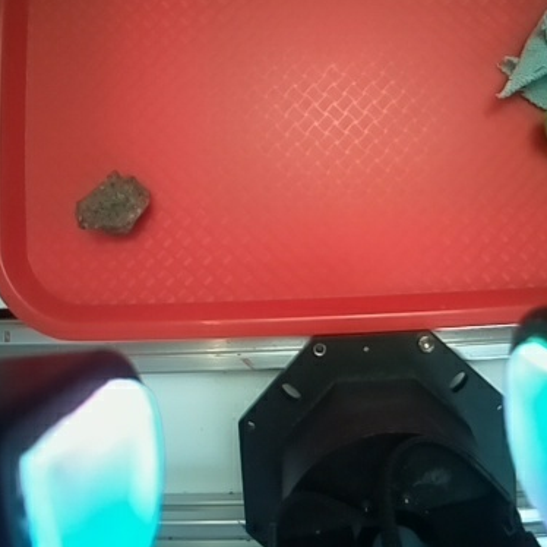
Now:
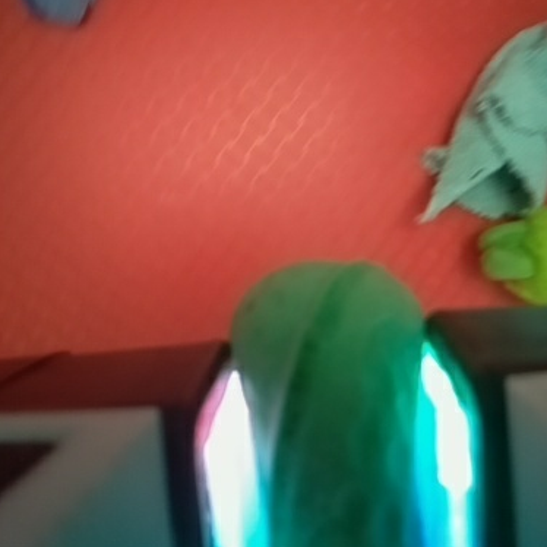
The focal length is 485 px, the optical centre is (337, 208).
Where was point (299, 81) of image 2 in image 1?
[418, 11]
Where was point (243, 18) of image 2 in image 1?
out of view
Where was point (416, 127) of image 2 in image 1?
[497, 47]
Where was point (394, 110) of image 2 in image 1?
[482, 34]
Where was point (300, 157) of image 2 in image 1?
[416, 60]
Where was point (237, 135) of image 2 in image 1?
[375, 42]
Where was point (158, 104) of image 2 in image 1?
[327, 19]
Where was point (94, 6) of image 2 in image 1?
out of view
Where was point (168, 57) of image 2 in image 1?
out of view
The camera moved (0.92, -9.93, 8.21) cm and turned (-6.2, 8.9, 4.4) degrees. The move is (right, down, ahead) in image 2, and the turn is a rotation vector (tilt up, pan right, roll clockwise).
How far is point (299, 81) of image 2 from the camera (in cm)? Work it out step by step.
Match in image 1: (418, 11)
Lens distortion: small
With the camera's turn undone = (418, 11) rotated by (6.2, -8.9, -4.4) degrees = (326, -54)
Disparity in y = -54 − 81 = -135 px
Pixels from centre = -54 − 208 = -262 px
Depth = (focal length × move down − pixels from centre × move ahead) ÷ disparity = (485 × (-9.93) − (-262) × 8.21) ÷ (-135) = (-4816.05 − (-2151.02)) ÷ (-135) = -2665.03 ÷ (-135) = 19.7 cm
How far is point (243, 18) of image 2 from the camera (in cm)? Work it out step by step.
Match in image 1: out of view, so can't triangulate
Depth by eye ≈ 18.6 cm
